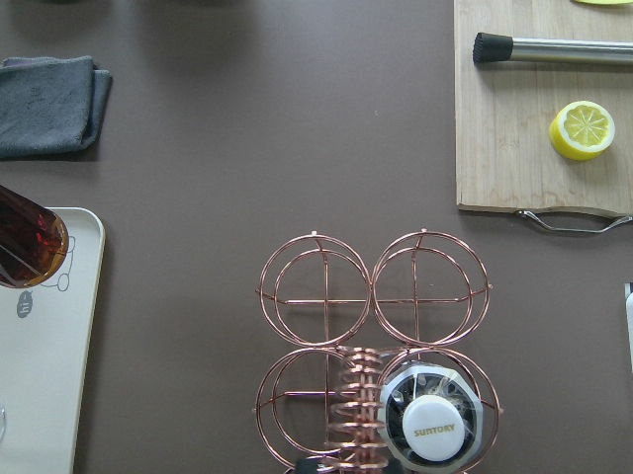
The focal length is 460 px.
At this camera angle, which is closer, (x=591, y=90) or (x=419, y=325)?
(x=419, y=325)

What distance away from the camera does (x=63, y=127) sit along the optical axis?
20.41 inches

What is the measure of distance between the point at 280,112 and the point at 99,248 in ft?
0.815

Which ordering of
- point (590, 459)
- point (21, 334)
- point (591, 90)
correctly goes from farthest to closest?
point (591, 90) → point (21, 334) → point (590, 459)

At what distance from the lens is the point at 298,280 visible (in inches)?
18.84

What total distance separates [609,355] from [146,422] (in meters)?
0.458

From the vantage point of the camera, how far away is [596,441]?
43.1 cm

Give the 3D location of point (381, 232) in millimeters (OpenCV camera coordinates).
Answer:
(68, -8, 490)

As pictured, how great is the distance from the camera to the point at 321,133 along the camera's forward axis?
52.2 cm

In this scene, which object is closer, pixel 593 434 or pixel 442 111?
pixel 593 434

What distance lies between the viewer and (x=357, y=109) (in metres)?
0.529

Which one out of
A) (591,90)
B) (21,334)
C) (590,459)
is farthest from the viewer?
(591,90)

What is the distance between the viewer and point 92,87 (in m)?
0.539

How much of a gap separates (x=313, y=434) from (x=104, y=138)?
0.397m

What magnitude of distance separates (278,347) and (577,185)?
35.7 centimetres

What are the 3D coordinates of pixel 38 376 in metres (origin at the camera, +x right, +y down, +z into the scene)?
(-0.279, 0.138, 0.459)

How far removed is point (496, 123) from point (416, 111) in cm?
8.8

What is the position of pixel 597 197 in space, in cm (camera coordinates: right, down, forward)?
(29.6, -4.4, 48.4)

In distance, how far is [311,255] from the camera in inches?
19.11

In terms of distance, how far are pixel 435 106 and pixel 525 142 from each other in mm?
106

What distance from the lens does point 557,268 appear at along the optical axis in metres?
0.474

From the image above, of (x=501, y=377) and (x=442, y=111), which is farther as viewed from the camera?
(x=442, y=111)

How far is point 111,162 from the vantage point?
20.47 inches
